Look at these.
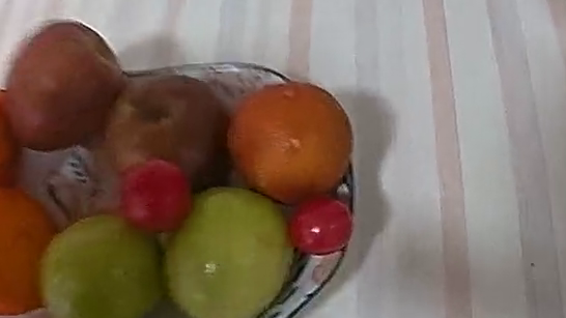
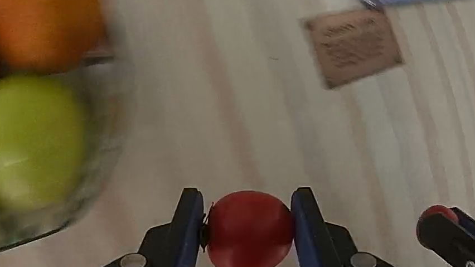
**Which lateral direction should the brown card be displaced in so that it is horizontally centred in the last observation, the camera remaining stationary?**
left

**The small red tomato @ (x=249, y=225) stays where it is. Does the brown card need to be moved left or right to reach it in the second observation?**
left

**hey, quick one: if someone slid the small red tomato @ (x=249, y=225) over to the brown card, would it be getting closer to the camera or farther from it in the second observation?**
farther

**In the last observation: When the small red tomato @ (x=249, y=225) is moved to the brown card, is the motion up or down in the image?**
up

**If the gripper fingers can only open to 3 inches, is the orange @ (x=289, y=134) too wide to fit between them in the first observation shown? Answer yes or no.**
no

